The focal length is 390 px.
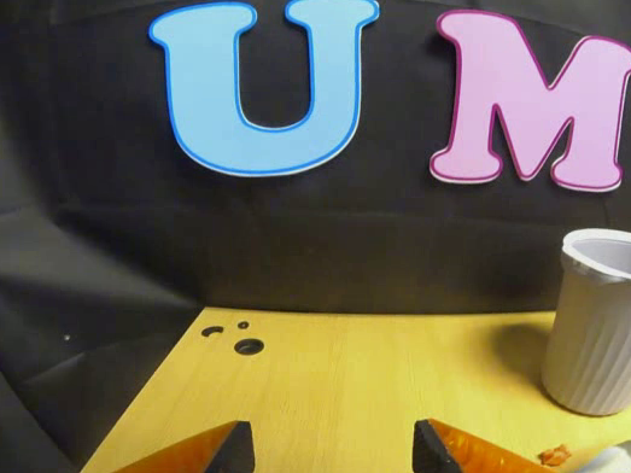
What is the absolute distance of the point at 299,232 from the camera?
56.7 cm

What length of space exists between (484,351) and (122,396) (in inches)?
25.64

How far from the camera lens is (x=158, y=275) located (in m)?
0.614

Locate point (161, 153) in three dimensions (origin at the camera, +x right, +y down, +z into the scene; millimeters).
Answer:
(-220, -135, 509)

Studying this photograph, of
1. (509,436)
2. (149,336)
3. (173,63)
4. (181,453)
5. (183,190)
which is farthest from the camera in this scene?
(149,336)

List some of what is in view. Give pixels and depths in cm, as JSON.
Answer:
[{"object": "bin", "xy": [624, 325], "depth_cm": 30.4}]

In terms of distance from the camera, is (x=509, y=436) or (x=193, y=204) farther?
(x=193, y=204)

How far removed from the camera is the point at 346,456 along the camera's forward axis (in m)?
0.376

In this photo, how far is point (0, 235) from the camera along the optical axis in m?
0.470

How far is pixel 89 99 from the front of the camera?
46.8 cm

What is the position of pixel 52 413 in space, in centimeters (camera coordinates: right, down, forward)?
(-48.9, 36.0, 51.6)

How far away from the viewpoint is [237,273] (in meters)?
0.605

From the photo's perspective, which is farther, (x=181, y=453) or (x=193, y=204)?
(x=193, y=204)

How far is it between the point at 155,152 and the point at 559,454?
2.260 feet

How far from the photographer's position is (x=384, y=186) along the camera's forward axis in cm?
52.4

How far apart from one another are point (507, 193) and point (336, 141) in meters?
0.262

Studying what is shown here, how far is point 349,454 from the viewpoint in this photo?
38.1 centimetres

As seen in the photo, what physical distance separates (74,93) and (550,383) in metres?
0.829
